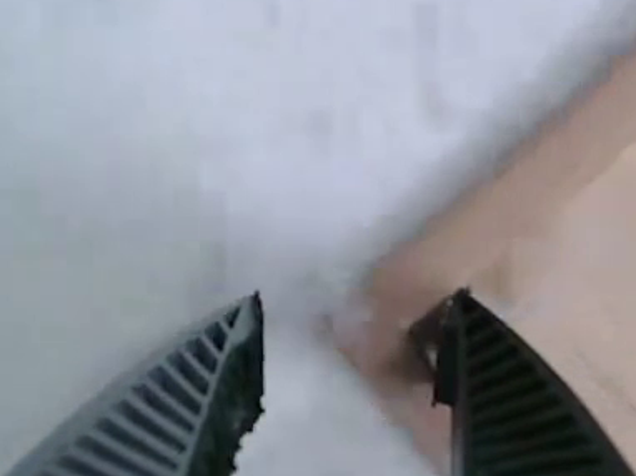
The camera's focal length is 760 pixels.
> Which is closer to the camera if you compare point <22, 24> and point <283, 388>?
point <22, 24>
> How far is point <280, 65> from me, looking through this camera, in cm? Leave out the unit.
12.5
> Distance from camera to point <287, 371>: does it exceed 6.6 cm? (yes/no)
Yes
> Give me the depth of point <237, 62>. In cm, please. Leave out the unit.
12.4
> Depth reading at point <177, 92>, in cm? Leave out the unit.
12.4
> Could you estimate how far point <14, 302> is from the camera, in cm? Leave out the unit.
13.1
